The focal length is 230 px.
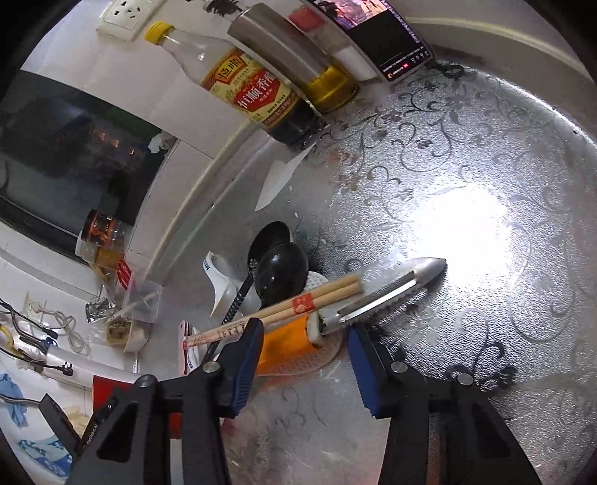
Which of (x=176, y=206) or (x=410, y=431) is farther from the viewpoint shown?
(x=176, y=206)

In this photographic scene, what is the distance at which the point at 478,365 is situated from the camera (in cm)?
7.4

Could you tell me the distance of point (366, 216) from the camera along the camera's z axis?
5.89 inches

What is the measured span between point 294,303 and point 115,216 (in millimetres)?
557

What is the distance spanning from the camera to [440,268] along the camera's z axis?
4.01 inches

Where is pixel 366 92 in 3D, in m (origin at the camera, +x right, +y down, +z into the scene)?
(0.073, -0.192, 0.200)

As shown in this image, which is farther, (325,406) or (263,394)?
(263,394)

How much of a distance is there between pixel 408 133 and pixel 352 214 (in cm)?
8.2

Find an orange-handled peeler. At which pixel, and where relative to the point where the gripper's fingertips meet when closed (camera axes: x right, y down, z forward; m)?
(377, 302), offset (0.038, -0.015, -0.015)

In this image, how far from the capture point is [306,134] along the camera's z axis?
248 mm

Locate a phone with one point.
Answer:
(388, 33)

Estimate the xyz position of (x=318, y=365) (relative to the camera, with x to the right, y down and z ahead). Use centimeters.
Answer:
(1.0, 6.3, 13.0)

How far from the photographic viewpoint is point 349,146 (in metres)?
0.187

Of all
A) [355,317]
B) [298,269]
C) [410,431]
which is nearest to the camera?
[410,431]

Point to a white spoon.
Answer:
(220, 283)

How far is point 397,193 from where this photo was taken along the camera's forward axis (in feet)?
0.450

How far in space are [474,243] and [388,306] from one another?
0.192 ft

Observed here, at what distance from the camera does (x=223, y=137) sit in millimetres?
301

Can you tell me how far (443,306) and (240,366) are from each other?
9.7 cm

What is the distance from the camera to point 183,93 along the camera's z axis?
0.737 ft
